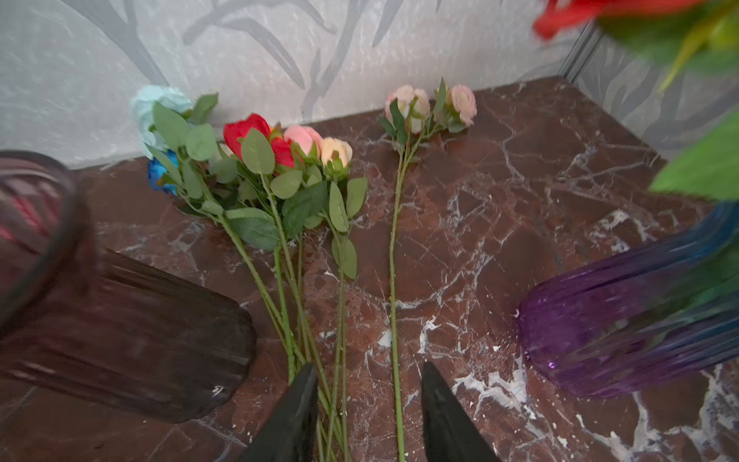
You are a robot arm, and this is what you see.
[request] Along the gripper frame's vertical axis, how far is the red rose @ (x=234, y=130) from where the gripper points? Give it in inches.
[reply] Up: 1.9 inches.
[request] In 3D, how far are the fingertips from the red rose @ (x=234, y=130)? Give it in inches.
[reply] Approximately 12.4 inches.
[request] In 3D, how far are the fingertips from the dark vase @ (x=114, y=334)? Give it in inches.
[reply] Approximately 5.5 inches.
